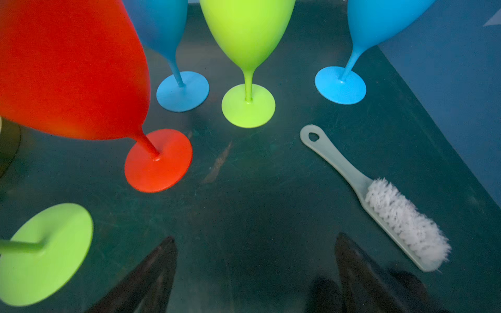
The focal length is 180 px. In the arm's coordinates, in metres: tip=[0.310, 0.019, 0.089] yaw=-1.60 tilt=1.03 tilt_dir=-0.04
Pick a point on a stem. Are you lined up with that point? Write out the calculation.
Stem: at (248, 73)
Spot straight below the gripper: (248, 250)
Gap right in the picture ≈ -0.001 m
Gap up in the picture ≈ 0.152 m
Picture right, in the arm's axes = (cos(yaw), sin(yaw)) = (cos(-1.60), sin(-1.60)) = (-0.029, -1.000)
Picture up, in the arm's axes = (-sin(yaw), cos(yaw)) = (1.000, -0.029)
Move = gap right · picture right + gap up · picture up = -0.001 · (-0.029, -1.000) + 0.152 · (1.000, -0.029) = (0.152, -0.003) m
Target = tip + move = (0.310, 0.019) + (0.152, -0.003) = (0.462, 0.016) m
Distance to move = √(0.152² + (-0.003)²) = 0.152 m
Lined up (within 0.02 m)? 0.152 ≥ 0.02, so no
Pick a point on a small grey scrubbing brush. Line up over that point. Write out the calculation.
Small grey scrubbing brush: at (413, 230)
Spot straight below the gripper: (248, 250)
Gap right in the picture ≈ 0.146 m
Gap up in the picture ≈ 0.012 m
Picture right, in the arm's axes = (cos(yaw), sin(yaw)) = (cos(-1.60), sin(-1.60)) = (-0.029, -1.000)
Picture up, in the arm's axes = (-sin(yaw), cos(yaw)) = (1.000, -0.029)
Move = gap right · picture right + gap up · picture up = 0.146 · (-0.029, -1.000) + 0.012 · (1.000, -0.029) = (0.008, -0.146) m
Target = tip + move = (0.310, 0.019) + (0.008, -0.146) = (0.318, -0.127) m
Distance to move = √(0.008² + (-0.146)²) = 0.146 m
Lined up before the move (within 0.02 m)? 0.146 ≥ 0.02, so no
